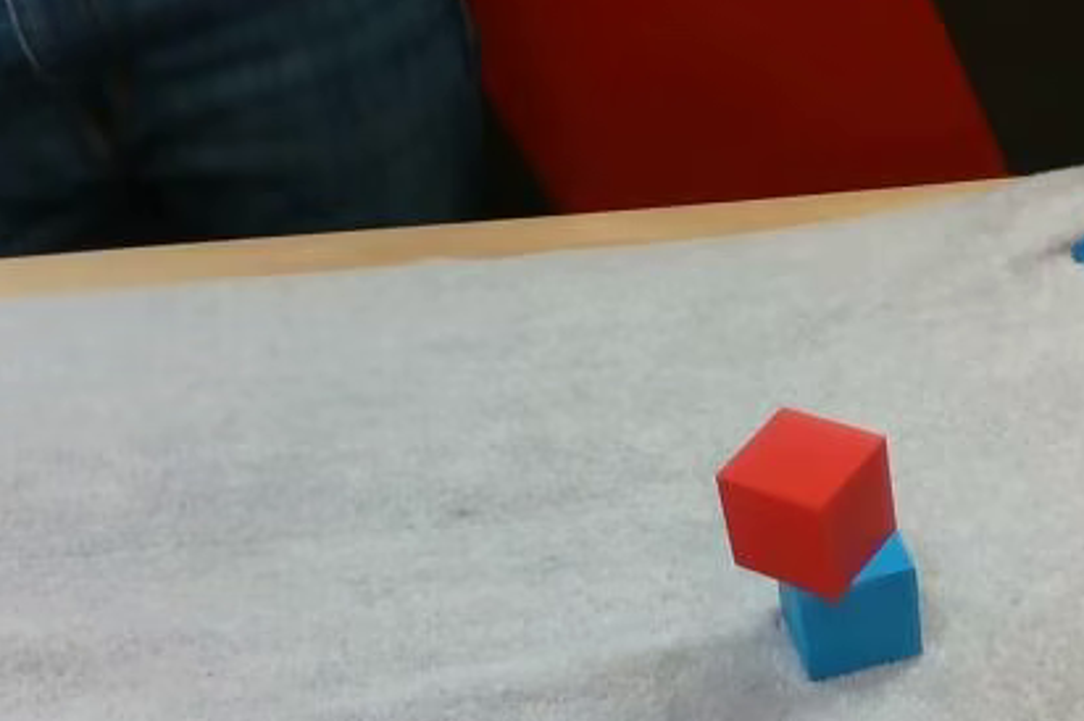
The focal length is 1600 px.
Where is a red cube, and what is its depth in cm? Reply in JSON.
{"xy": [806, 490], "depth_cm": 48.6}
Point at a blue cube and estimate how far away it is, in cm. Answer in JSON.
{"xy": [864, 630], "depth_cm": 52.6}
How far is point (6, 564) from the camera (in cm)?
62.9
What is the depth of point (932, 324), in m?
0.691
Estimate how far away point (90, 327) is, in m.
0.758
